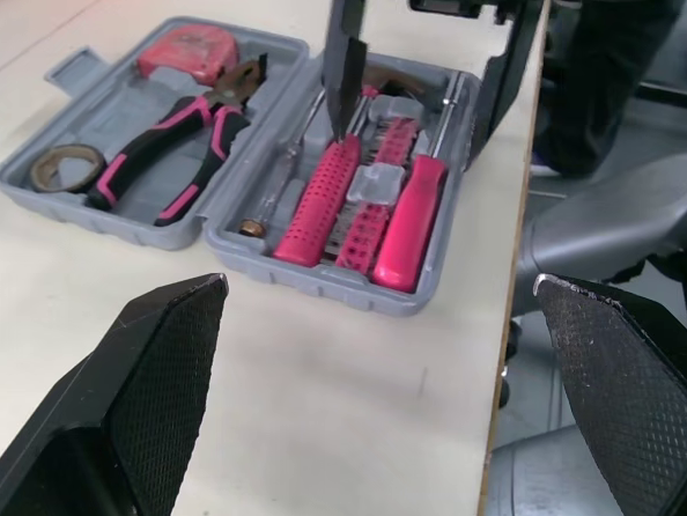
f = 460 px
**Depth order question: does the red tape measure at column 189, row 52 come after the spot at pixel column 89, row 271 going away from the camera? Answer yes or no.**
yes

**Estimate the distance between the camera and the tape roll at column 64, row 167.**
10.2 inches

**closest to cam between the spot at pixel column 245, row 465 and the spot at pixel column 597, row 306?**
the spot at pixel column 597, row 306

